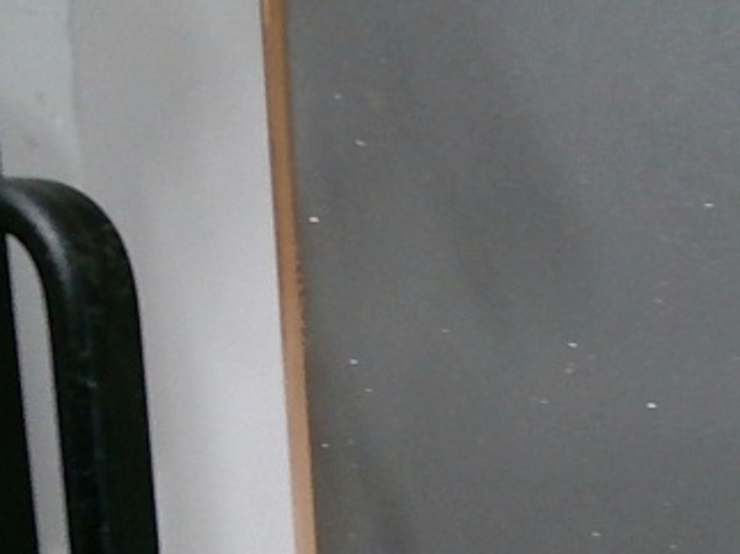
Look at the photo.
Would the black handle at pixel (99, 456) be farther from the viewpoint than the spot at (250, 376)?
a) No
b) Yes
a
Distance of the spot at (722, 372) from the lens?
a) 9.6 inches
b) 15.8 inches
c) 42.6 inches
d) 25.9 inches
a
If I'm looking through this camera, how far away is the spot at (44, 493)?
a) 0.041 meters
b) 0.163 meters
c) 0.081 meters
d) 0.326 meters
b
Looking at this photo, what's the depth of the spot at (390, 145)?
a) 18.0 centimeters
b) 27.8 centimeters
b
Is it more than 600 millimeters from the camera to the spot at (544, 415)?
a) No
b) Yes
a
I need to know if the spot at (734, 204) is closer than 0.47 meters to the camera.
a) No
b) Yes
b
